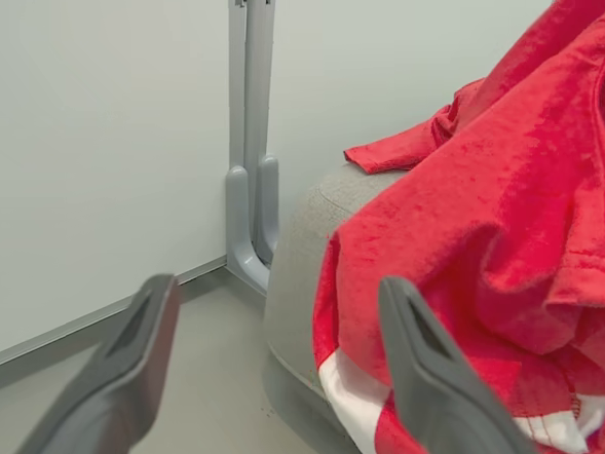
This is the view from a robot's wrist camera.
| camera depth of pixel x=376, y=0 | 0.900 metres |
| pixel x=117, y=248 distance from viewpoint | 0.710 metres |
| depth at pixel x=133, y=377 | 0.079 metres |
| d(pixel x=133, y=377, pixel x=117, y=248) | 0.675 metres |
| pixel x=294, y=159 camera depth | 0.912 metres |
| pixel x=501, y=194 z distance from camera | 0.199 metres |
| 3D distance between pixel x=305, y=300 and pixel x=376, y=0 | 0.592 metres |
